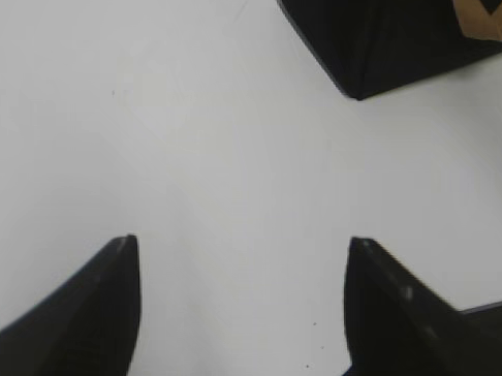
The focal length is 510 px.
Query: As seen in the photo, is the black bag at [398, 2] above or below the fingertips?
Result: Above
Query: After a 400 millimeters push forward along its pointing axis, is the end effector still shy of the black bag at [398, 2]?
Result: No
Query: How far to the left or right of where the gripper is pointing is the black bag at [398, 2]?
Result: Right 119 millimeters
